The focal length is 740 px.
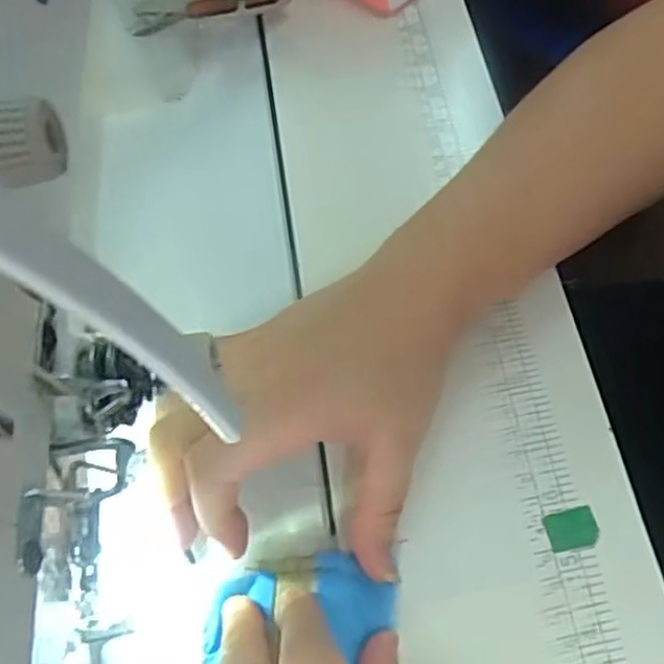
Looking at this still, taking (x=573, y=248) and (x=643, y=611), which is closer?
(x=643, y=611)

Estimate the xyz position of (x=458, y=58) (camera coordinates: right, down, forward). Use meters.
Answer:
(0.072, -0.156, 0.404)

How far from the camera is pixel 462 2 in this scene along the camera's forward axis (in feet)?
1.403

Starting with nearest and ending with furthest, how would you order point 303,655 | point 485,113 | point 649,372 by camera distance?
point 303,655
point 485,113
point 649,372

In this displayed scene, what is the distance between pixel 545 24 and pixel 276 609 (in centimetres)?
54.6

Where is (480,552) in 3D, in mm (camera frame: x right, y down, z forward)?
(58, 84, 282)

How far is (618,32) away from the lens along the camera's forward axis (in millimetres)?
336

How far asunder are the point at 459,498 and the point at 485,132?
0.192 metres

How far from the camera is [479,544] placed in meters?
0.283

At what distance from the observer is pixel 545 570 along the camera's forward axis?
276mm

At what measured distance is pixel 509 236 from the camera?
29.8cm

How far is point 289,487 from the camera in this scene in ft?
0.994

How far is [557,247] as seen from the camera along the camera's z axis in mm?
311

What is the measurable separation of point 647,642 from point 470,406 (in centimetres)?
10.8

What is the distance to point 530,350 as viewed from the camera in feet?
1.034

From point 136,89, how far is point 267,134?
7.1 centimetres

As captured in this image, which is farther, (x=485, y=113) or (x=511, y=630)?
(x=485, y=113)

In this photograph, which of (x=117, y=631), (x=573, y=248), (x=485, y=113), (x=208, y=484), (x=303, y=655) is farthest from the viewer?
(x=485, y=113)

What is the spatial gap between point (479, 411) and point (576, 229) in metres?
0.091

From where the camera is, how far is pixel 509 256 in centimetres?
30.0

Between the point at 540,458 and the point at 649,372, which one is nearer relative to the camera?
the point at 540,458

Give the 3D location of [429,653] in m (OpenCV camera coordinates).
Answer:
(0.036, 0.114, 0.266)

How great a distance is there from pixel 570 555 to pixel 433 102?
9.47 inches
